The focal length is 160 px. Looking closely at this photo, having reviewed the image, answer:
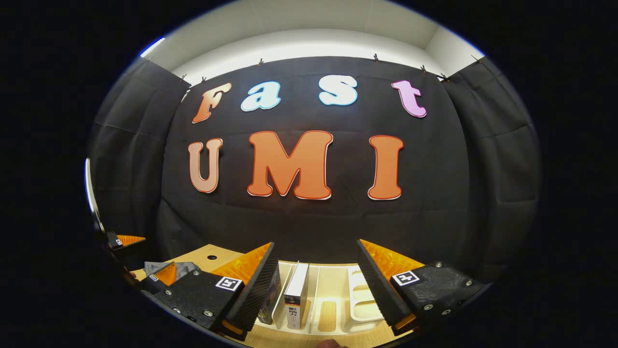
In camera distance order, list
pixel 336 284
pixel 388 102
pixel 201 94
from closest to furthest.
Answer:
pixel 336 284, pixel 388 102, pixel 201 94

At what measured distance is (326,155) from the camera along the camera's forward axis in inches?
23.90

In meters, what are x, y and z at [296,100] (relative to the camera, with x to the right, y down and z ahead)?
(-0.061, -0.403, 0.624)

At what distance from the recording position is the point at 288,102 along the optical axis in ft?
2.06

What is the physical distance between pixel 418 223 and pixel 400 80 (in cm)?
85.5

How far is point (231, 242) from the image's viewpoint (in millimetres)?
718

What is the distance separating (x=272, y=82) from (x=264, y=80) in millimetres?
56

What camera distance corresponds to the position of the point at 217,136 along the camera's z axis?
2.193 ft

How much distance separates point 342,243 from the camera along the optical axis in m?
0.64

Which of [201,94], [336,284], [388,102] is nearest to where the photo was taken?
[336,284]

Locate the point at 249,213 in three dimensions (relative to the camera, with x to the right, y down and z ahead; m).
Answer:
(-0.288, 0.193, 0.676)

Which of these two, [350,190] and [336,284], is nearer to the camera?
[336,284]

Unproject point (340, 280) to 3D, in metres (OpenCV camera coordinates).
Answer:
(0.090, 0.346, 0.359)

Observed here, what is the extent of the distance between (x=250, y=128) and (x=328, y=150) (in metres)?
0.38

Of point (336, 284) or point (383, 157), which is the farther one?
point (383, 157)

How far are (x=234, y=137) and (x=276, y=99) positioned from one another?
0.29 m

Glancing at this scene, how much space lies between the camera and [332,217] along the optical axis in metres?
0.63

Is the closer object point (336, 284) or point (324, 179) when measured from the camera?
point (336, 284)

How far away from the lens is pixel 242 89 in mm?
661

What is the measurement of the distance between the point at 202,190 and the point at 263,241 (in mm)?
455

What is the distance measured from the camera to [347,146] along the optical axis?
1.961 feet

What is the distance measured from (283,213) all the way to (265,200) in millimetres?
103

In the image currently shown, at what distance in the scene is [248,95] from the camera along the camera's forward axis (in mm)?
656
